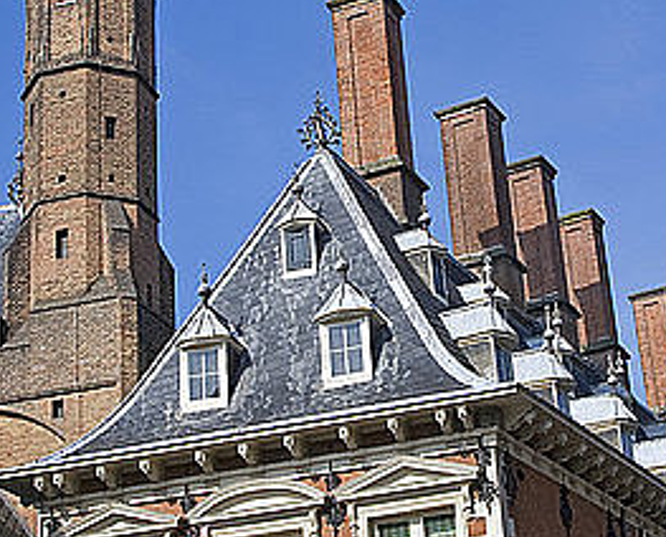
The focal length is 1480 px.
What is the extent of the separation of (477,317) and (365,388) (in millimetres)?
2934

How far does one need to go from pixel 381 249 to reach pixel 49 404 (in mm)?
15487

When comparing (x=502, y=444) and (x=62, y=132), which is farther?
(x=62, y=132)

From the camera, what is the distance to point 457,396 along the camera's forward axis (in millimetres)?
20504

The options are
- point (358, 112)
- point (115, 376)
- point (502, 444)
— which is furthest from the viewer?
point (115, 376)

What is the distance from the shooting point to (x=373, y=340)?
22653 mm

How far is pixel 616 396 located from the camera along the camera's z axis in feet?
95.4

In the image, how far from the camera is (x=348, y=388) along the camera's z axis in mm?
22241

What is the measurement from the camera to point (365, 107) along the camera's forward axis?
1160 inches

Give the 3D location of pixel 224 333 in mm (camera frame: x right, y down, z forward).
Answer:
(-1729, 1025, 23472)

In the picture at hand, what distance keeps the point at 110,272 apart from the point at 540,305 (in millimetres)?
11331

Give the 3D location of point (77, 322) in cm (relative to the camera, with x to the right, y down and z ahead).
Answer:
(-654, 140, 3752)

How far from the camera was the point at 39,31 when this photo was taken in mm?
40746

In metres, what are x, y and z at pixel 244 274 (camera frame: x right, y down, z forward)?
(-1.52, 0.11, 25.42)

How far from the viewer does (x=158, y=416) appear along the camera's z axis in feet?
76.7

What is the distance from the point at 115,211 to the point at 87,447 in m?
16.2

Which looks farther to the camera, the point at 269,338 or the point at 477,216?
the point at 477,216

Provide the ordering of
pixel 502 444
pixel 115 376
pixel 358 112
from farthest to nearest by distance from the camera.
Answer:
pixel 115 376 → pixel 358 112 → pixel 502 444

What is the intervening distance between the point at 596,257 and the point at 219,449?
20530 millimetres

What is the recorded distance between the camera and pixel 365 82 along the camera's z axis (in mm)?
29575

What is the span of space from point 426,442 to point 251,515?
110 inches

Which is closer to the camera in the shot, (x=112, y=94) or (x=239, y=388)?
(x=239, y=388)

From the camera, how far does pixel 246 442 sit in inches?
848
